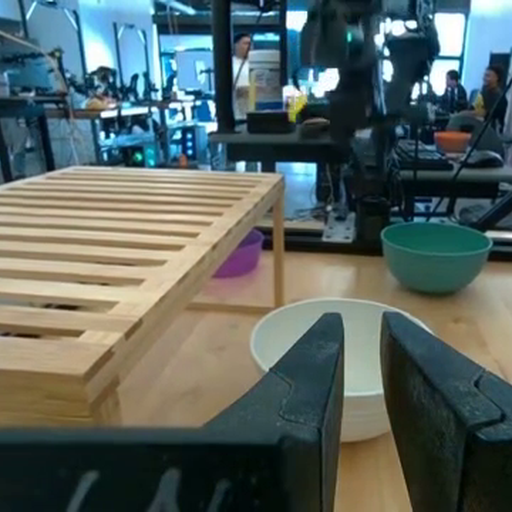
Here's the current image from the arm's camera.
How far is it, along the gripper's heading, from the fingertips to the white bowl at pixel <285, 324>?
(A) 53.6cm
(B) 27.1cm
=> B
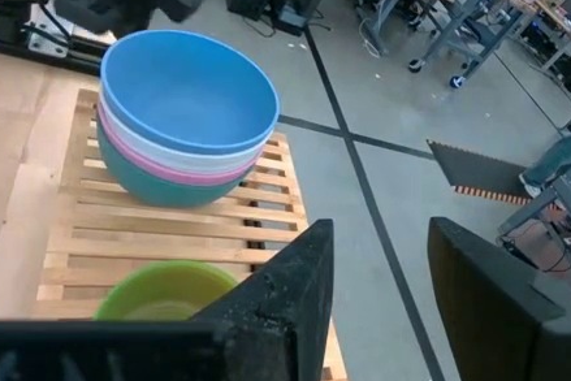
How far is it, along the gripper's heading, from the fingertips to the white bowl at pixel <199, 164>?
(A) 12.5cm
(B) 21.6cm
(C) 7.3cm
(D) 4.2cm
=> B
